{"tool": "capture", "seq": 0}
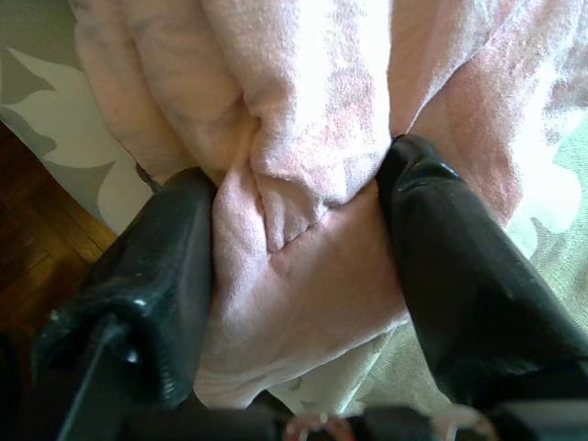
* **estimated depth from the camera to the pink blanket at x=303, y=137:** 7cm
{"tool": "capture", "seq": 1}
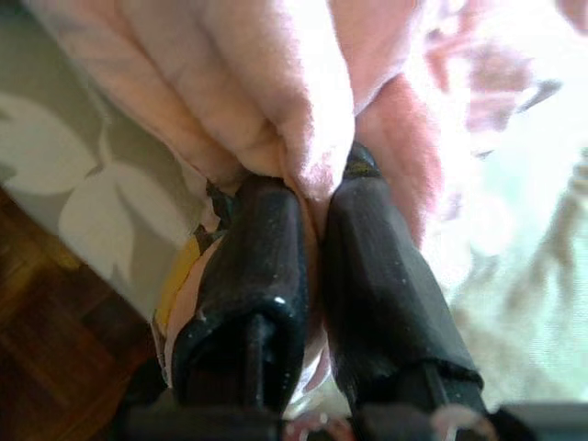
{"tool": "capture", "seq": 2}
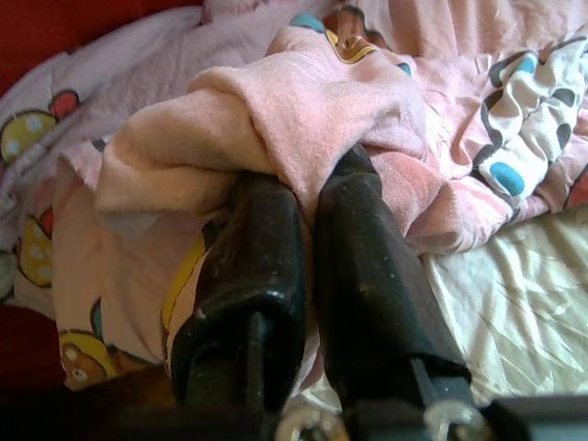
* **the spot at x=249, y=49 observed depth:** 38cm
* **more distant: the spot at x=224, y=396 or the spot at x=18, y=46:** the spot at x=18, y=46
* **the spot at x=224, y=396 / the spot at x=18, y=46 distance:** 41cm
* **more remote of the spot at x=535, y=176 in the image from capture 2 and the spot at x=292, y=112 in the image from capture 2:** the spot at x=535, y=176 in the image from capture 2
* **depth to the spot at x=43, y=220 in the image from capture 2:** 34cm
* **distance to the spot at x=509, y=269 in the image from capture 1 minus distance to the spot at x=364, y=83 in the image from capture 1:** 4cm
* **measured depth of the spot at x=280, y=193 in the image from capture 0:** 8cm
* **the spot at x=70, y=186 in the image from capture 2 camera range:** 32cm
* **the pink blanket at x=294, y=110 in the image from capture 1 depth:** 7cm
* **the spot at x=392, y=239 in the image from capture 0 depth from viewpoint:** 8cm
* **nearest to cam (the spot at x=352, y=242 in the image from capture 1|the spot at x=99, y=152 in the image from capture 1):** the spot at x=352, y=242 in the image from capture 1
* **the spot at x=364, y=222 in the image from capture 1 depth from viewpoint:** 6cm
